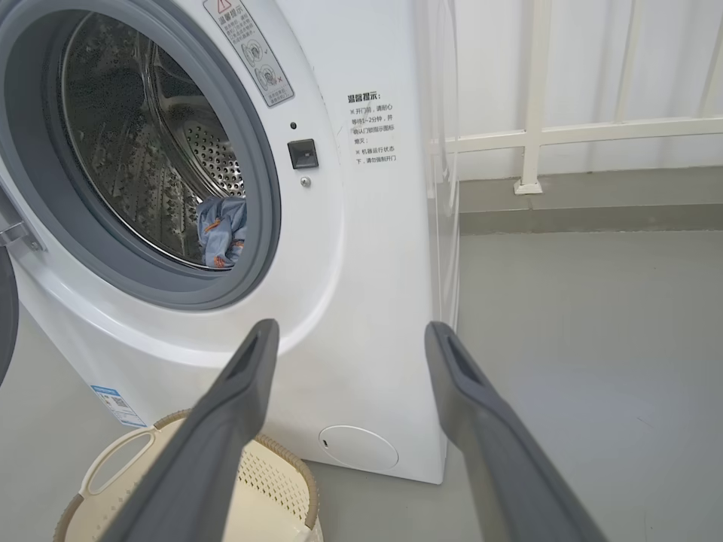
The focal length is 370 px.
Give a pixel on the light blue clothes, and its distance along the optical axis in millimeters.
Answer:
[222, 225], 478 millimeters

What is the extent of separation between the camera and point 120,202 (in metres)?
0.533

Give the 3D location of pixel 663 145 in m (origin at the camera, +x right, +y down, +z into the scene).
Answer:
(0.829, -0.345, 1.033)

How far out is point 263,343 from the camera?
8.5cm

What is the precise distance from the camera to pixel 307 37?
0.226 meters

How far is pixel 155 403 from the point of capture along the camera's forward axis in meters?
0.551

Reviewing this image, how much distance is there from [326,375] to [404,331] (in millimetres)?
117

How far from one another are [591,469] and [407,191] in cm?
47.2

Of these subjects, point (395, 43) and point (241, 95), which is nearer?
point (395, 43)

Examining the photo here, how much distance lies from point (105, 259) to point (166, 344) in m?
0.135

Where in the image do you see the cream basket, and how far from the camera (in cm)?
[264,489], 48.2 cm

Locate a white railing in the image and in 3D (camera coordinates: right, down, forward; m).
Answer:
(612, 127), at (0.626, -0.358, 0.938)

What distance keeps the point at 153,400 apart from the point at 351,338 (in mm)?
386

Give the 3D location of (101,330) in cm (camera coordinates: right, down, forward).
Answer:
(-35.4, 8.2, 47.7)

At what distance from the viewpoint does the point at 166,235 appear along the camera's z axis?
518 mm

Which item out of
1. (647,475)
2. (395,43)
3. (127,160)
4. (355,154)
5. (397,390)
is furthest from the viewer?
(127,160)

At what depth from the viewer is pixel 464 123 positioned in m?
1.027

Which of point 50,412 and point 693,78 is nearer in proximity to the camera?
point 50,412

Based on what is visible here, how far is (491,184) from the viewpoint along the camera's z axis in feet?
3.795

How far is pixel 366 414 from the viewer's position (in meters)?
0.425
